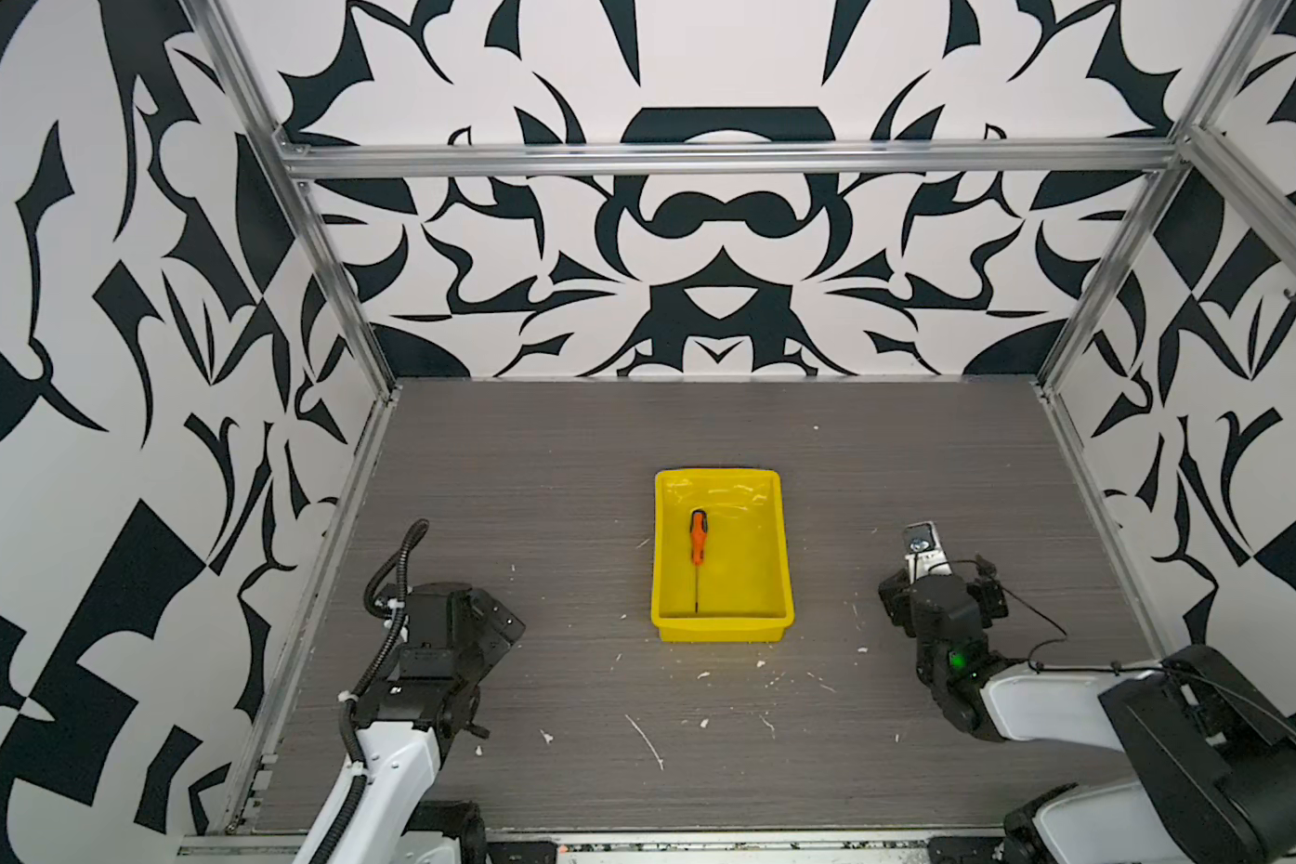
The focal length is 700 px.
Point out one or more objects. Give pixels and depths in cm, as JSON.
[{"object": "orange handled screwdriver", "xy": [698, 525], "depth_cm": 101.8}, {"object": "yellow plastic bin", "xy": [720, 567], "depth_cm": 99.6}, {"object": "aluminium frame crossbar", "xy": [290, 158], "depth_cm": 93.1}]
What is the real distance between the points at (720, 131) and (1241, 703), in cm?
83.2
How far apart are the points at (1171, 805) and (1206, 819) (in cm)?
2.4
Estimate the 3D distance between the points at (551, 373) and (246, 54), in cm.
60.9
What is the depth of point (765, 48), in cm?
86.5
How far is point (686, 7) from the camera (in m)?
0.83
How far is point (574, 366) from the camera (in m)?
1.27
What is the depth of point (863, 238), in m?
1.08
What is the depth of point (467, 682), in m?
0.66
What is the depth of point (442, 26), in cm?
83.8
